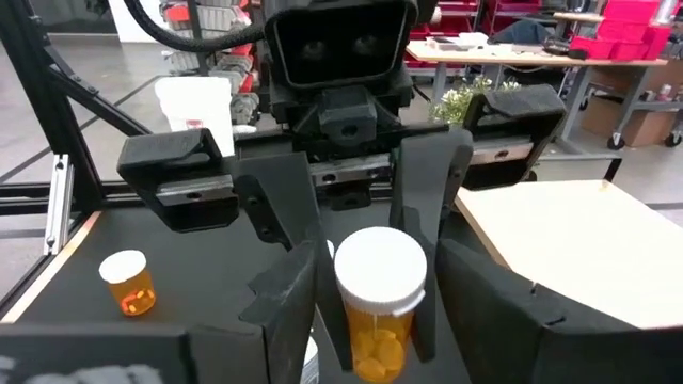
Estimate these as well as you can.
**Question:** If a vertical line is drawn on the image halfway between the tiny translucent orange pill bottle at (124, 273) and the white cap at (380, 260), is the tiny translucent orange pill bottle at (124, 273) to its right or left?
**Answer:** left

**Question:** Which of the white cap at (380, 260) or the tiny translucent orange pill bottle at (124, 273) does not have the other one to its right, from the camera's view?
**Answer:** the white cap

